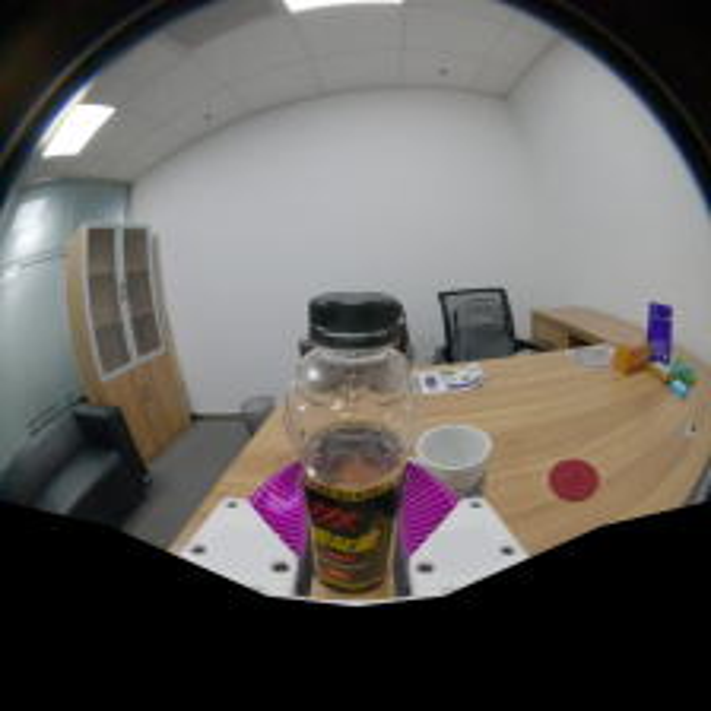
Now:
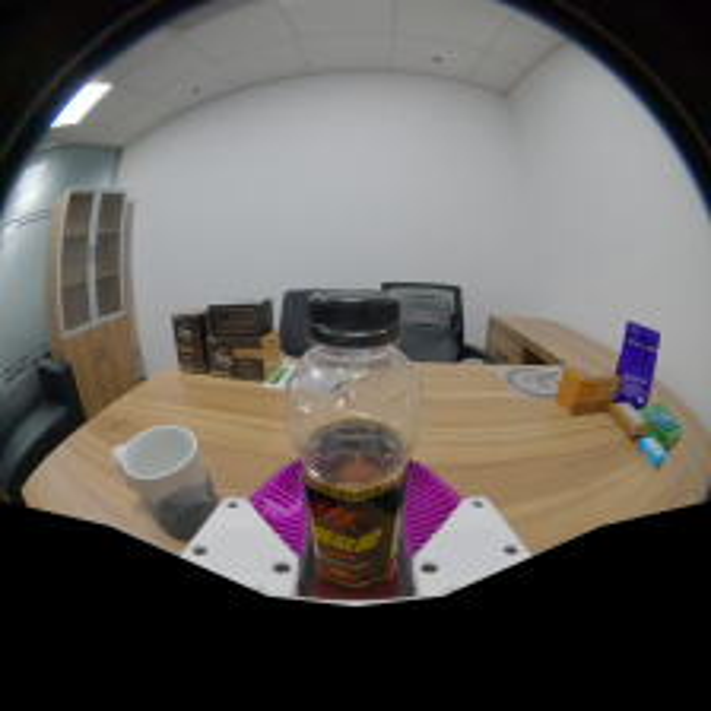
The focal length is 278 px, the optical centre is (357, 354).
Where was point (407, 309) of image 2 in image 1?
[468, 313]
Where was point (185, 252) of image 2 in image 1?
[227, 282]
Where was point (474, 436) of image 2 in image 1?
[580, 398]
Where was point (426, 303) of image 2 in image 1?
[482, 306]
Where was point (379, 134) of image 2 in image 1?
[404, 152]
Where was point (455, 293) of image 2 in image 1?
[501, 294]
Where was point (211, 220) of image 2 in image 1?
[251, 249]
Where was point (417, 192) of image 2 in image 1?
[449, 203]
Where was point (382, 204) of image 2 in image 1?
[420, 219]
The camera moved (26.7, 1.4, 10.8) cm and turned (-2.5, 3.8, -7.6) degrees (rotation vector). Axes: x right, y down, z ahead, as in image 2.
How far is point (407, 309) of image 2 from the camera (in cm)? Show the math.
Match in image 1: (468, 313)
Lens distortion: too large to triangulate
Depth by eye: about 124.9 cm
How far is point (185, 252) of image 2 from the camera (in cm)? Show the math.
Match in image 1: (227, 282)
Lens distortion: too large to triangulate
Depth by eye: about 168.7 cm
